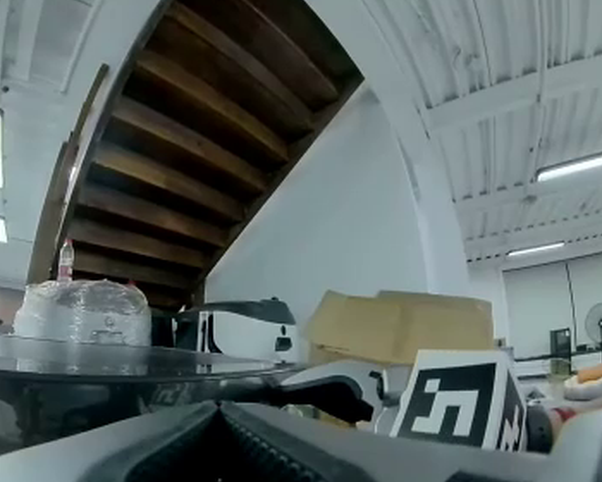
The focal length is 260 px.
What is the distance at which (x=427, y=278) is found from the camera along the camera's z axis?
1.349m

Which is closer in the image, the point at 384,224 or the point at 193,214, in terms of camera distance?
the point at 384,224

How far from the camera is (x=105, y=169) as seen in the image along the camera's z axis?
114.2 centimetres

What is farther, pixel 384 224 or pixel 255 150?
pixel 255 150

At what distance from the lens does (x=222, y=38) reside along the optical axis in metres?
1.151

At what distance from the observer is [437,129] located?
2.118 meters

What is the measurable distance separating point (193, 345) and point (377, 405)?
1308mm

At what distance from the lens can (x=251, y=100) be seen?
58.51 inches

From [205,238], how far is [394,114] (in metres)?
1.637

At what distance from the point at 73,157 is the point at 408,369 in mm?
2089

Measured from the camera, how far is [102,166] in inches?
43.47

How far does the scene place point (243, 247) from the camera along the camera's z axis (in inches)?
80.50

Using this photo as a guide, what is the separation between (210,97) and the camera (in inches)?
50.80

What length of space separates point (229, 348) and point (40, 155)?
2569 millimetres

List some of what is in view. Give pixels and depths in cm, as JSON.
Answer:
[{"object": "wrapped bottle", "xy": [79, 310], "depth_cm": 69.2}]

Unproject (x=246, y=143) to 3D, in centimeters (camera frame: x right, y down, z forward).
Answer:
(-32.3, -63.5, 163.7)

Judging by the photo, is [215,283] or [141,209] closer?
[141,209]

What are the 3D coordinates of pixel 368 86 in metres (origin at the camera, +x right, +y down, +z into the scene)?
(0.521, -1.072, 1.803)
